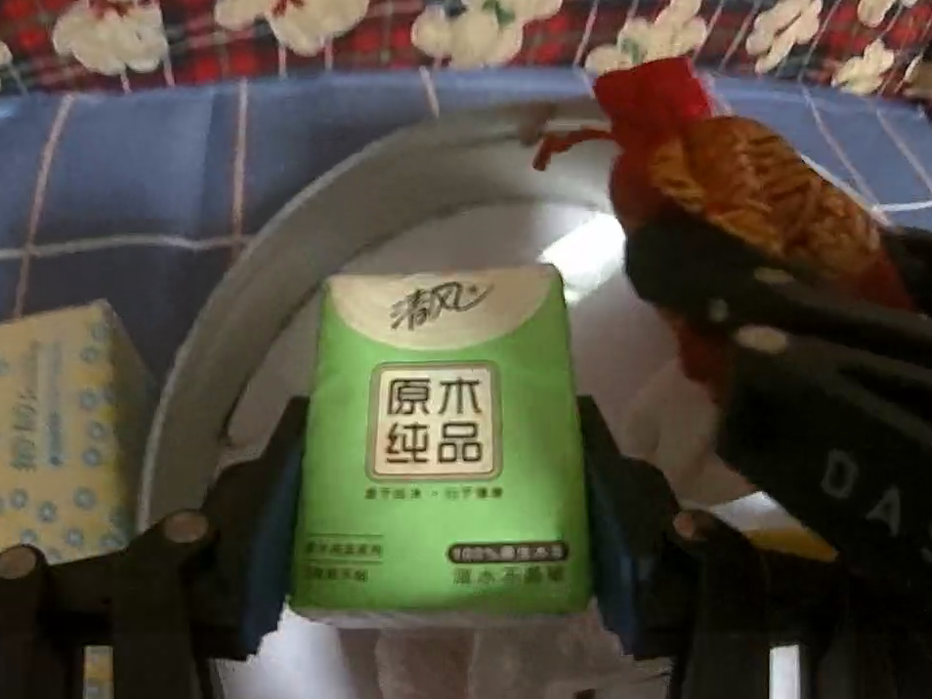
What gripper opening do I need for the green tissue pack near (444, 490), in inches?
1.8 in
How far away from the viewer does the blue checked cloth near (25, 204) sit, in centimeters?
20.6 cm
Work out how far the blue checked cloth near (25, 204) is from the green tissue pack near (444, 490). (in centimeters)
21.7 cm
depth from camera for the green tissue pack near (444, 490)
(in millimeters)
90 mm
